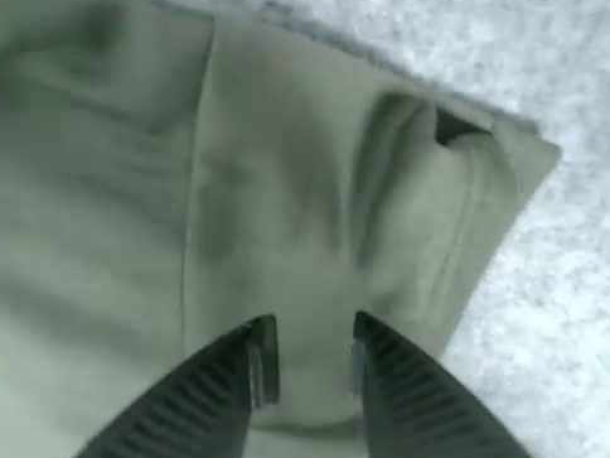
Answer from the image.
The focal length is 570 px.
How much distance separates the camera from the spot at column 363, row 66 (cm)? 13.1 centimeters
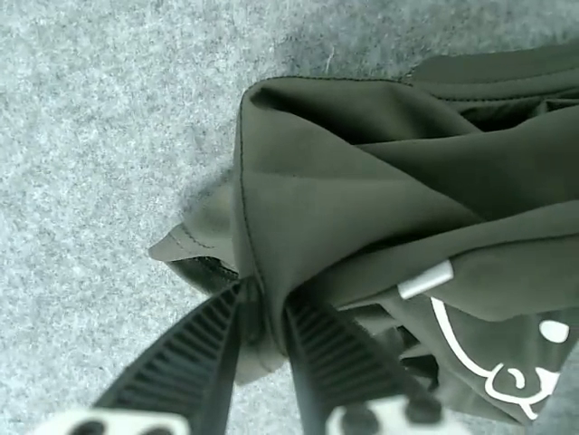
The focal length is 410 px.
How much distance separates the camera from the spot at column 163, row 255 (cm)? 20.8 centimeters
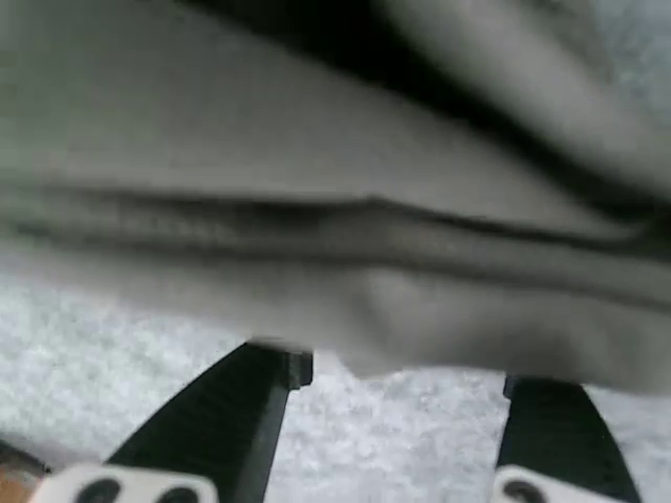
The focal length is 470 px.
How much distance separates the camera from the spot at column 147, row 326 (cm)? 14.0 centimeters
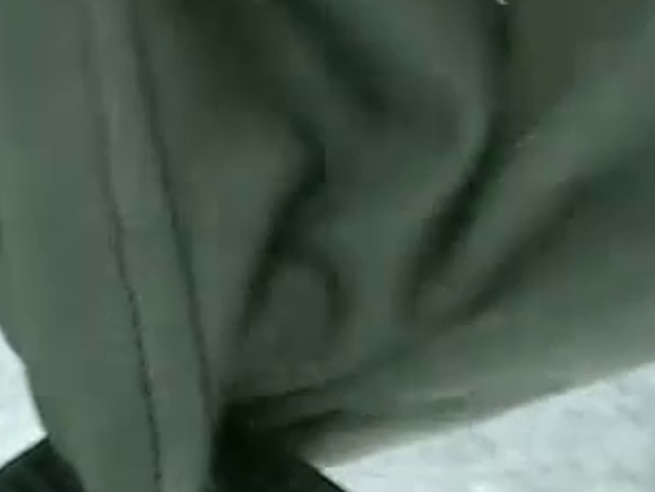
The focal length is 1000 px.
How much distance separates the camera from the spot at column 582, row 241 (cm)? 14.8 centimeters
